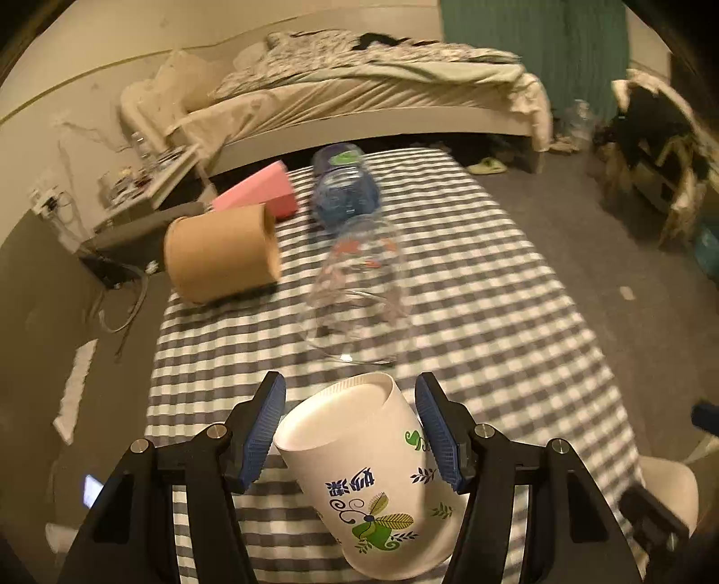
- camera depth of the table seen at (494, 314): 0.198 m
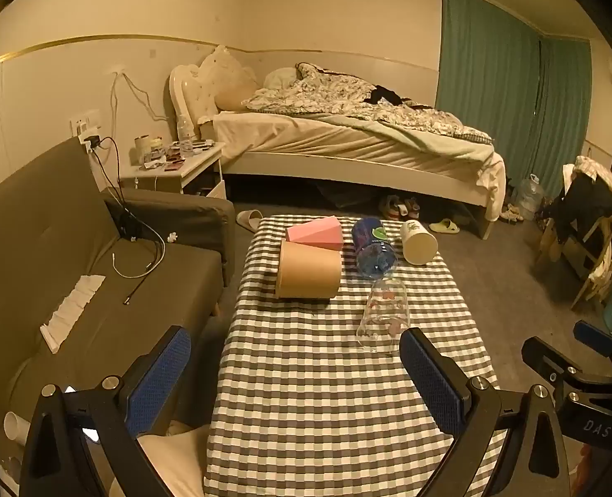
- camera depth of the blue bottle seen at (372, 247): 0.412 m
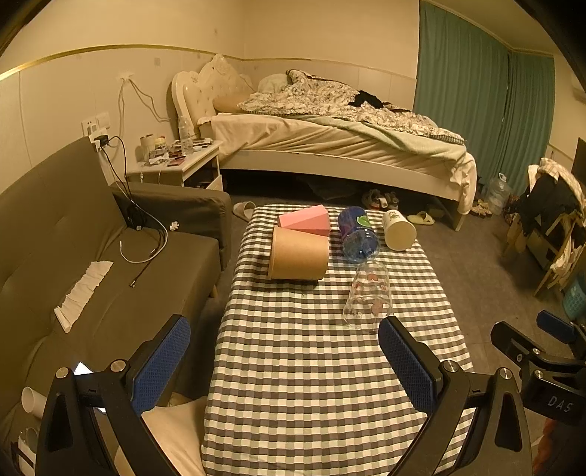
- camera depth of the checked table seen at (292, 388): 0.242 m
